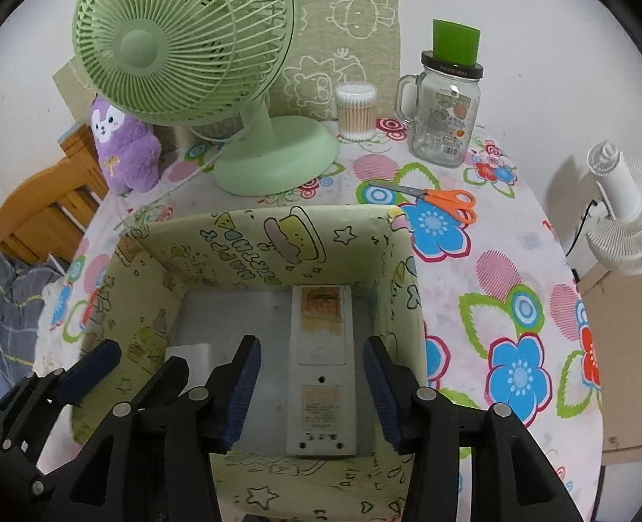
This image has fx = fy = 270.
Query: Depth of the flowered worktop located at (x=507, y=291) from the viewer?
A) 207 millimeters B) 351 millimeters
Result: A
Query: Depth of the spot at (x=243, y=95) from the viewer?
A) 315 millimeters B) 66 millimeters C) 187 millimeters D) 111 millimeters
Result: C
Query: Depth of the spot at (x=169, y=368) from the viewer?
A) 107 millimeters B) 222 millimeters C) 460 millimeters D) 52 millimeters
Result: A
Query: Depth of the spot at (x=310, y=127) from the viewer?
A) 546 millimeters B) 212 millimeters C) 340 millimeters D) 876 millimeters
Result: C
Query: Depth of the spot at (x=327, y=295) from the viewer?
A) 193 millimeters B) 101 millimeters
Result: A
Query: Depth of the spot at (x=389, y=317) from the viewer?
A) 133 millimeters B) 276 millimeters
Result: A
